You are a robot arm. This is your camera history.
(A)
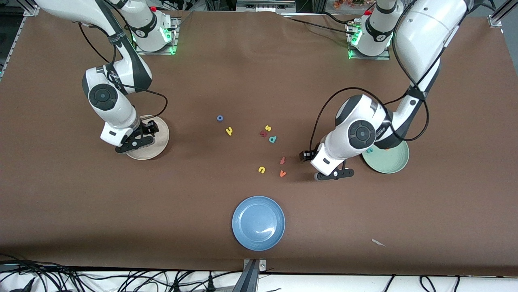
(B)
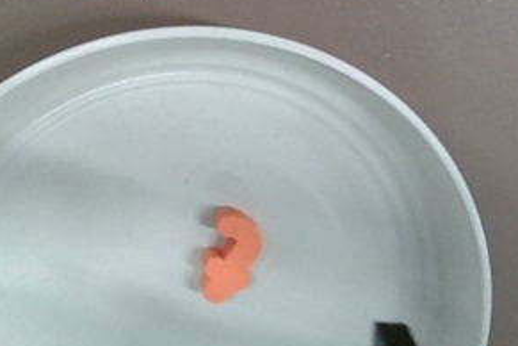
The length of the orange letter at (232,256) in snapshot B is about 0.032 m.
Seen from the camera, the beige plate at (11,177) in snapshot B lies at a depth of 0.216 m.
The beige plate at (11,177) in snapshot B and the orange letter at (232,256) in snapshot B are 0.076 m apart.
